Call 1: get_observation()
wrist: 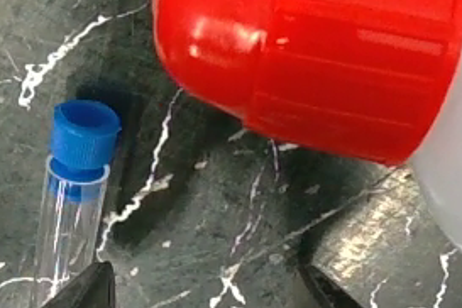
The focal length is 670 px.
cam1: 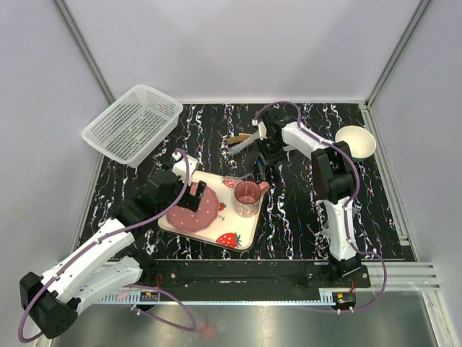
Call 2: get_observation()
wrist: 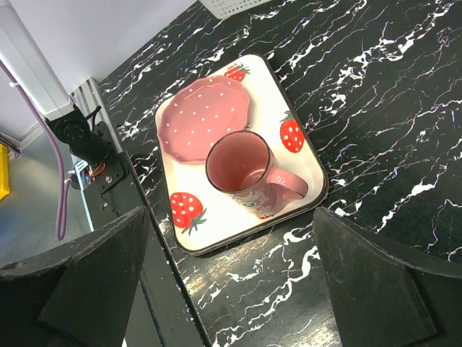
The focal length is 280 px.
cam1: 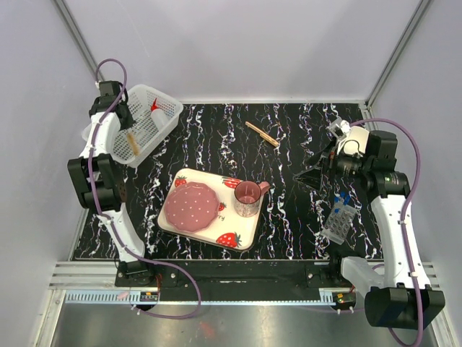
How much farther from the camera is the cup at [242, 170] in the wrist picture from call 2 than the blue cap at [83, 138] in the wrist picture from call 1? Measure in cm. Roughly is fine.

28 centimeters

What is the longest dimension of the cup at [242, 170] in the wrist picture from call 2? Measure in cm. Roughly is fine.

14 centimeters

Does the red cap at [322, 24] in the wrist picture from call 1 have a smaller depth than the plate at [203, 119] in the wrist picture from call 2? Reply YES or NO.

YES

